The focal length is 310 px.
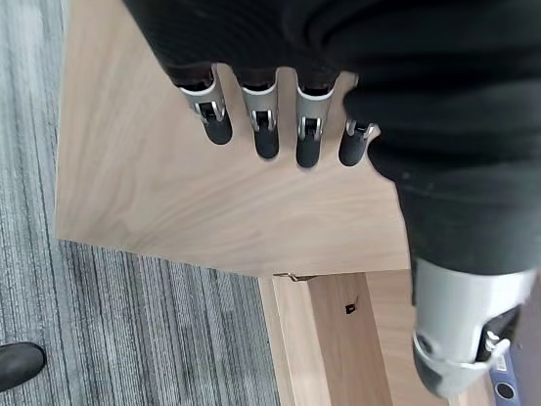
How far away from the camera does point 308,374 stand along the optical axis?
0.678 m

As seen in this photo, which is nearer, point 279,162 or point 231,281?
point 279,162

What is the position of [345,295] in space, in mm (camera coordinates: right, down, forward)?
(203, 249, 789)

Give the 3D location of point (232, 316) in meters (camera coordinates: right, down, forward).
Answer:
(-0.086, 0.257, 0.674)

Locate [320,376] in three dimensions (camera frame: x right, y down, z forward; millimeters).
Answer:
(119, 415, 692)

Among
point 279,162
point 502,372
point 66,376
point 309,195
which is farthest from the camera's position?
point 66,376

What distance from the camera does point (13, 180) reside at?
20.21 inches

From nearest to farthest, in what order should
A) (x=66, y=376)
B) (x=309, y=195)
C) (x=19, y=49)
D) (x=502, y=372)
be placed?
(x=309, y=195) < (x=502, y=372) < (x=66, y=376) < (x=19, y=49)

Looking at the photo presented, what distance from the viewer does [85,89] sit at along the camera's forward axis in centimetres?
14.6

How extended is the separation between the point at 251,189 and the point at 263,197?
0.014m

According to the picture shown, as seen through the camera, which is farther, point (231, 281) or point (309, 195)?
point (231, 281)

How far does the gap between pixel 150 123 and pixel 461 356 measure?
161 millimetres

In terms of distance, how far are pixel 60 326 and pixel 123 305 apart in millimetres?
95

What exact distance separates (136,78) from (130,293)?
1.723 ft

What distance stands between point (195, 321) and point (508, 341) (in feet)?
2.087

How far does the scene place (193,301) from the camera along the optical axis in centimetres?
63.1

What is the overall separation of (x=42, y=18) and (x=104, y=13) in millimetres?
651

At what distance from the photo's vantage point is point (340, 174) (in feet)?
0.599

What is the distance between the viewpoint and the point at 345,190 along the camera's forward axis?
0.201 meters

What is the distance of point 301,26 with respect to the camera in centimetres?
6.0

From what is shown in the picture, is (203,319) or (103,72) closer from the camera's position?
(103,72)

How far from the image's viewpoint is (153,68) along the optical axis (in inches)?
5.04

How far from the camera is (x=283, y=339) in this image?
0.665 meters
